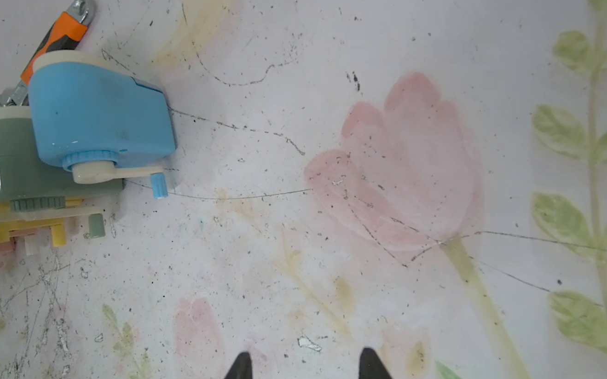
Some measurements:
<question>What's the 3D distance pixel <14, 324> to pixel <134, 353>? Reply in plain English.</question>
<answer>A string stretched from pixel <14, 324> to pixel <134, 353> would measure 20.4 centimeters.</answer>
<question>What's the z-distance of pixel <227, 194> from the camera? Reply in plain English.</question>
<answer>The range from the camera to pixel <227, 194> is 24.9 centimeters.</answer>
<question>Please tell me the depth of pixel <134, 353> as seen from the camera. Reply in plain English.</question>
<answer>Pixel <134, 353> sits 29.4 centimeters from the camera.</answer>
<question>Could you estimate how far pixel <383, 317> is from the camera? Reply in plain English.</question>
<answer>From where the picture was taken, pixel <383, 317> is about 20.5 centimeters away.</answer>
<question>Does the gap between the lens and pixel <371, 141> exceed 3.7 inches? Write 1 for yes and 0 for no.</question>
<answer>1</answer>
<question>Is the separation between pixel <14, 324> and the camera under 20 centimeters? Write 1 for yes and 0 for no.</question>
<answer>0</answer>
